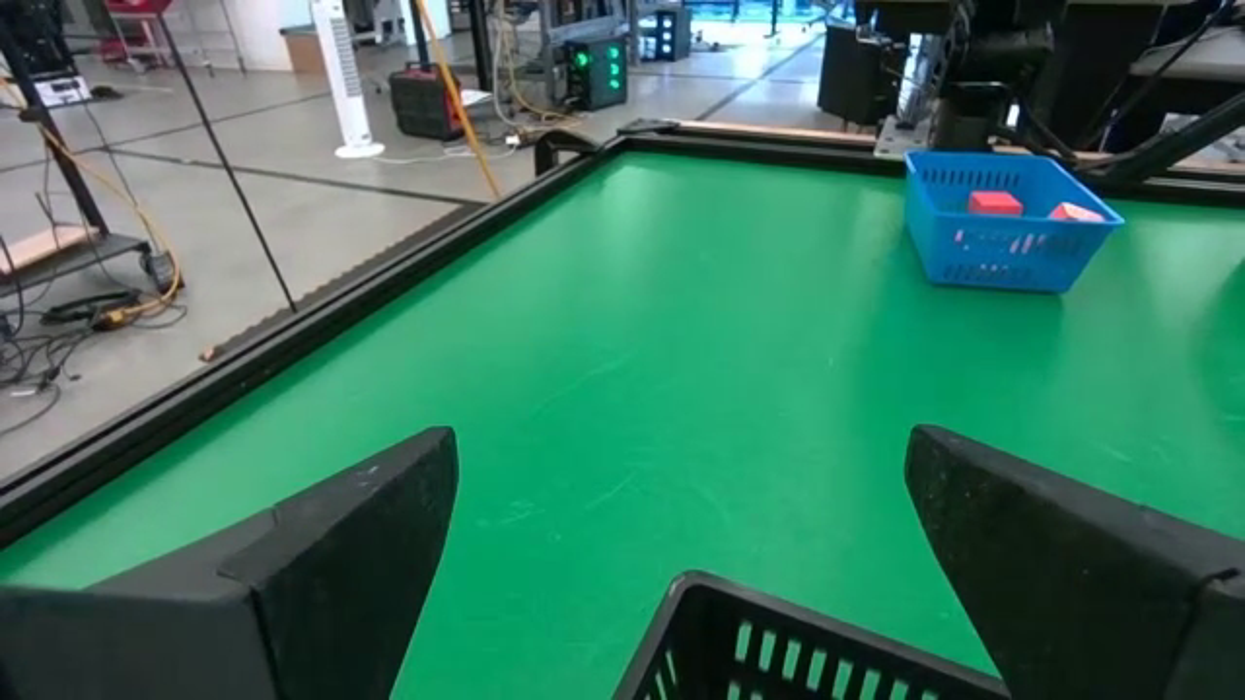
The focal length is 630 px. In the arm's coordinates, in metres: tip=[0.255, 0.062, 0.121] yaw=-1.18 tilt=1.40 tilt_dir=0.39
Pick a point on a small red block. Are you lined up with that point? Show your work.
Small red block: pixel (1070, 212)
Where the gripper would land, going straight down: below the picture
Error right in the picture ≈ 0.283 m
Error up in the picture ≈ 0.320 m
Picture right, in the arm's axes = (cos(yaw), sin(yaw)) = (cos(-1.18), sin(-1.18)) = (0.381, -0.925)
Picture up, in the arm's axes = (-sin(yaw), cos(yaw)) = (0.925, 0.381)
Move = error right * picture right + error up * picture up = 0.283 * (0.381, -0.925) + 0.320 * (0.925, 0.381) = (0.404, -0.140) m
Target = tip + move = (0.255, 0.062) + (0.404, -0.140) = (0.659, -0.078) m
Length of the move = sqrt(0.404^2 + (-0.140)^2) = 0.428 m
Lined up (within 0.02 m)? 0.428 >= 0.02, so no
